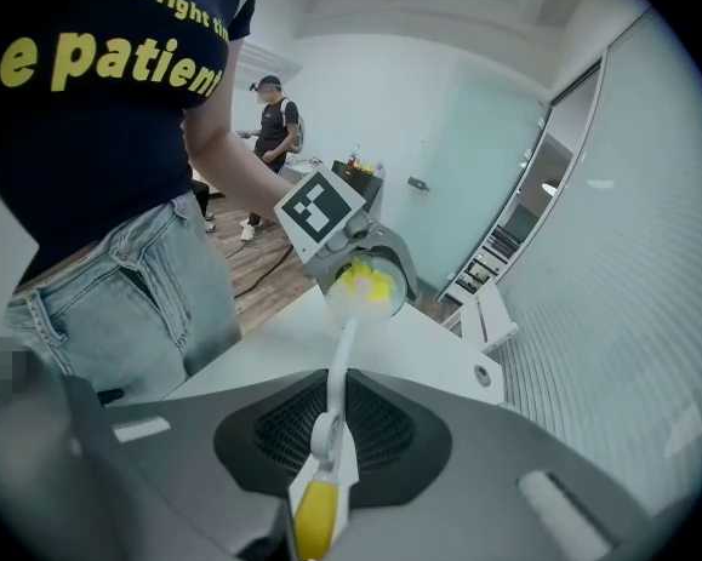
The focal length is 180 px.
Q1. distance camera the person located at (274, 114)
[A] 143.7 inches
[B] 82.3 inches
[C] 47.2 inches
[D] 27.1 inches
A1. [C]

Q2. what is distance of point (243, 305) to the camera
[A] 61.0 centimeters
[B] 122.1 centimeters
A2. [B]

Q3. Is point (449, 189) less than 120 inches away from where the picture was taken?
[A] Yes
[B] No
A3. [A]

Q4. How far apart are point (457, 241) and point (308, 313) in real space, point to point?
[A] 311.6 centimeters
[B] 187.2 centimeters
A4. [B]

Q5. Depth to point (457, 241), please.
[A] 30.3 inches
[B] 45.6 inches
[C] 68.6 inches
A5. [C]

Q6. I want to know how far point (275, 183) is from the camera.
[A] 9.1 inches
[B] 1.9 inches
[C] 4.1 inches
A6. [A]

